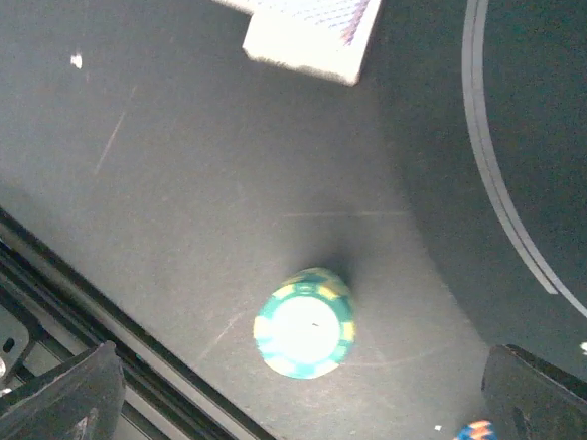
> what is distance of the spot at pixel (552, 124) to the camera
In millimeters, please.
It's about 211 mm away.
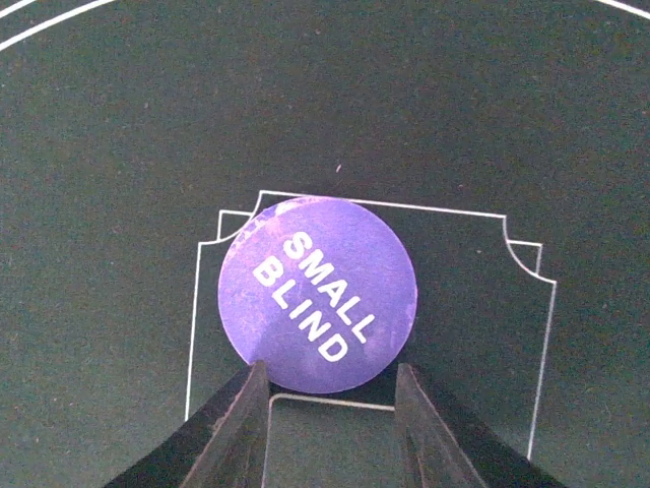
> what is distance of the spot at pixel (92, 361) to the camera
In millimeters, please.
It's about 102 mm away.
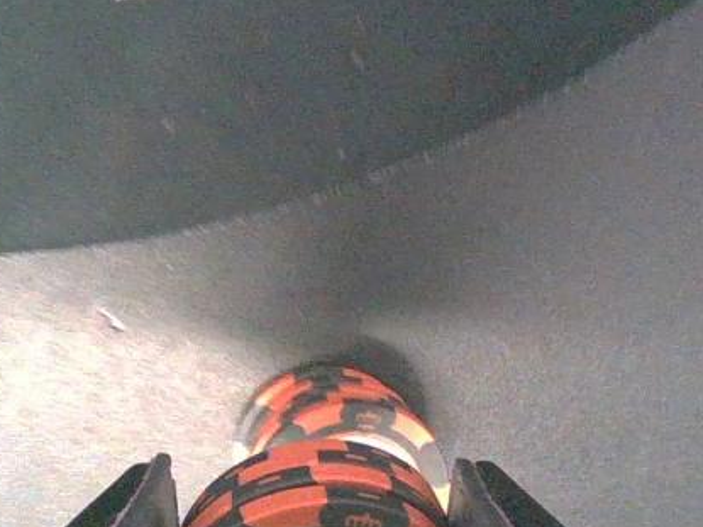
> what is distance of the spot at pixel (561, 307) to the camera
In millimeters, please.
It's about 146 mm away.
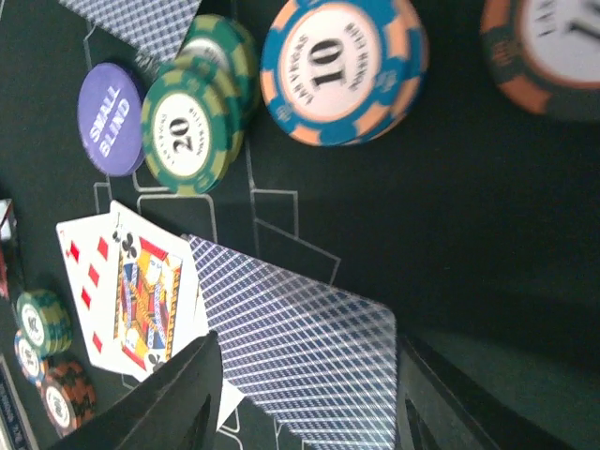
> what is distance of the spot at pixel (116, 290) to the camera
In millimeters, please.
It's about 182 mm away.
